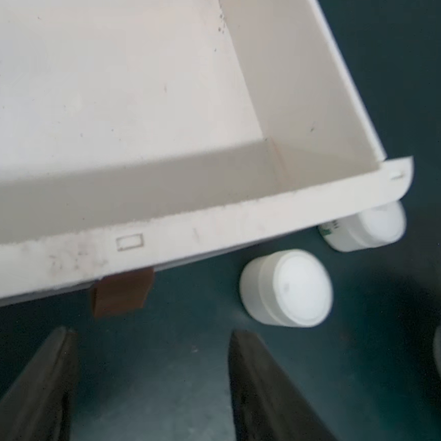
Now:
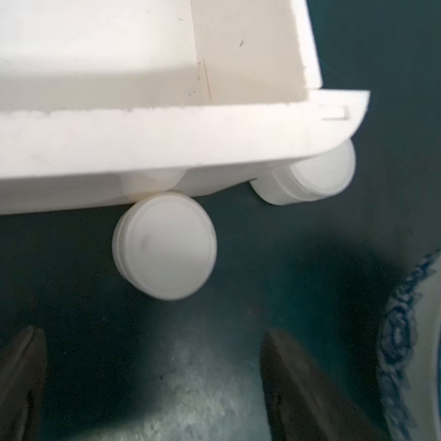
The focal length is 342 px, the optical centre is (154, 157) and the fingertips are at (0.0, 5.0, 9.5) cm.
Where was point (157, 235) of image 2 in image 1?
[294, 280]
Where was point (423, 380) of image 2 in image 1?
out of view
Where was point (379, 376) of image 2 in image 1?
out of view
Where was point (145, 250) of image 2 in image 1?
[287, 291]
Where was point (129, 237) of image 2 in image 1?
[276, 283]
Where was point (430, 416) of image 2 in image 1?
out of view
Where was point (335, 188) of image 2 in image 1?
[396, 235]
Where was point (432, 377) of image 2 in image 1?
out of view
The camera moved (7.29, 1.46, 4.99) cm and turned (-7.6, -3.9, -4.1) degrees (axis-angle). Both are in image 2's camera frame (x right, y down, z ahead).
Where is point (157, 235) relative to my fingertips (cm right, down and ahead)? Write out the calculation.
In image 1: (294, 280)
Lens distortion: small
Corrected for the turn = (294, 280) rotated by (7.6, 3.9, 4.1) degrees = (308, 244)
Parallax in x = 308 − 157 = 151 px
Pixels from centre = 308 − 154 = 154 px
Depth = (focal length × move right − pixels from centre × move ahead) / parallax = (342 × 7.29 − 154 × 4.99) / 151 = (2493.18 − 768.46) / 151 = 1724.72 / 151 = 11.4 cm
Right of the camera ≈ 0.1 cm
Down from the camera ≈ 2.4 cm
From the fingertips = (right, down, depth) − fingertips = (0.1, 2.4, 11.4) − (0.0, 5.0, 9.5) = (0.1, -2.6, 1.9) cm
Is that point where the fingertips would close? no
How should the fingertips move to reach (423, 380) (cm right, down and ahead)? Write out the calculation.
In image 1: out of view, so can't triangulate
Depth by eye ≈ 10.6 cm
Right of the camera ≈ 8.4 cm
Down from the camera ≈ 6.5 cm
From the fingertips = (right, down, depth) − fingertips = (8.4, 6.5, 10.6) − (0.0, 5.0, 9.5) = (8.4, 1.5, 1.1) cm
Is that point where the fingertips would close? no
